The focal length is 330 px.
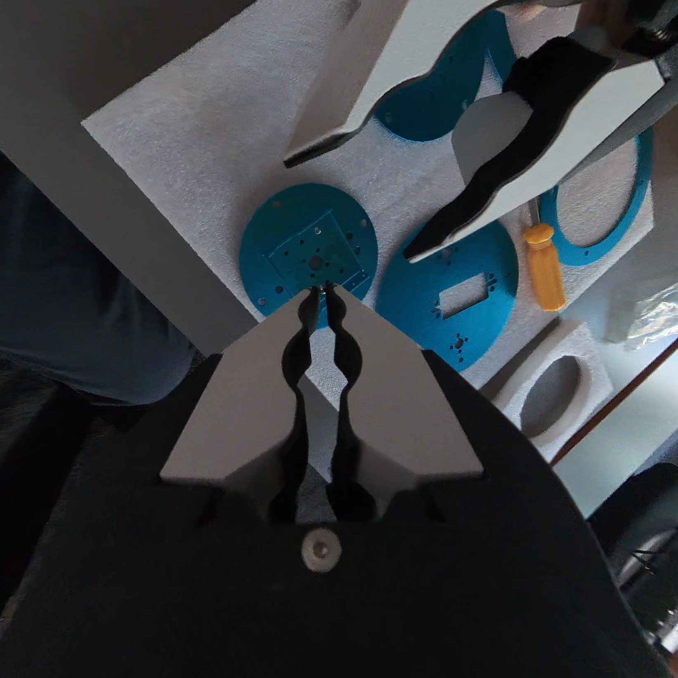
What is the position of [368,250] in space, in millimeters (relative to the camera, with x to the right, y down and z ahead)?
(16, -52, 192)

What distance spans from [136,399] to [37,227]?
180mm

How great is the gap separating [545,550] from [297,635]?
0.041 m

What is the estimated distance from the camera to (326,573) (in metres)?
0.051

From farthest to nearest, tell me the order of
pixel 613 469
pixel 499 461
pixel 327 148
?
pixel 613 469 > pixel 327 148 > pixel 499 461

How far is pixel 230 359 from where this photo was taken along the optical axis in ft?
0.303

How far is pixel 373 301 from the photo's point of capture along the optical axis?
210 millimetres

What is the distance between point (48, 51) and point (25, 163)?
0.139 feet

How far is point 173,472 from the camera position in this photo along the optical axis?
0.216ft

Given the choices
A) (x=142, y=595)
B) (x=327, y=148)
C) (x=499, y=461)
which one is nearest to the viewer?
(x=142, y=595)

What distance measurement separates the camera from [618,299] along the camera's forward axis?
1.060 ft

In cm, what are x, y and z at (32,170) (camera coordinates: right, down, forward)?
(-12.3, -6.8, 12.4)

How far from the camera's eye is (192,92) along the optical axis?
134 millimetres

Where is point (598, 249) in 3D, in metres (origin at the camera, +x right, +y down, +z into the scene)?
(0.211, -0.075, 0.277)

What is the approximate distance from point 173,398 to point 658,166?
1.306 feet

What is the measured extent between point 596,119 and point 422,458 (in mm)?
132

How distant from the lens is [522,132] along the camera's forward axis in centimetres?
12.7

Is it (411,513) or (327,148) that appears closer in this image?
(411,513)

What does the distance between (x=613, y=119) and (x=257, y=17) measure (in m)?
0.146

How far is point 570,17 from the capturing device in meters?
0.192

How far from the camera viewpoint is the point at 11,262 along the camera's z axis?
237mm

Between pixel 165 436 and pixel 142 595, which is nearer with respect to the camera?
pixel 142 595

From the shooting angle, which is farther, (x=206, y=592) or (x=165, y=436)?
(x=165, y=436)
